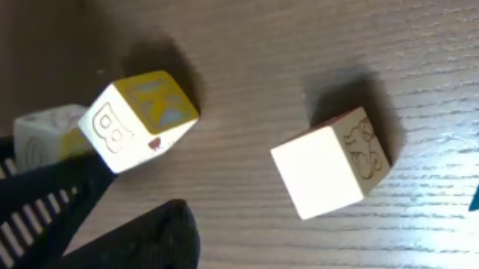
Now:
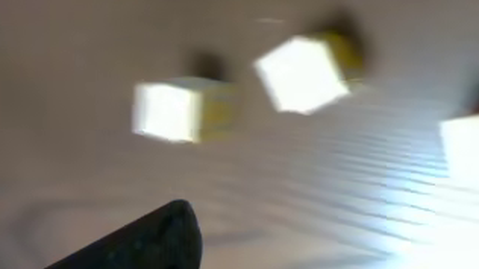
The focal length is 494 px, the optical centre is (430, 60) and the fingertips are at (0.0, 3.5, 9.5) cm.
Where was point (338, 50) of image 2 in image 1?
[147, 94]
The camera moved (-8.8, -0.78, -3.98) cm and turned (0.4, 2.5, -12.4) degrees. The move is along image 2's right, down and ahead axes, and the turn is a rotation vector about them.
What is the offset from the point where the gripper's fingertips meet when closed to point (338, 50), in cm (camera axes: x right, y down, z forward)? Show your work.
Same point in image 1: (147, 94)
Lens distortion: small
Corrected for the turn = (147, 94) rotated by (-0.4, -2.5, 12.4) degrees = (117, 33)
Disparity in x = 117 - 338 = -221 px
Pixels from centre = 117 - 430 = -313 px
Depth = (focal length * move right - pixels from centre * move ahead) / disparity = (494 * (-8.8) - (-313) * (-3.98)) / (-221) = (-4347.2 - 1245.74) / (-221) = -5592.94 / (-221) = 25.3 cm
Right of the camera = (x - centre x) * depth / focal length = (338 - 430) * 25.3 / 494 = -4.7 cm
Down from the camera = (y - centre y) * depth / focal length = (50 - 60) * 25.3 / 494 = -0.5 cm
From the fingertips = (right, down, depth) - fingertips = (-4.7, -0.5, 25.3) - (0.0, 3.5, 9.5) = (-4.7, -4.0, 15.8) cm
Between the fingers? no
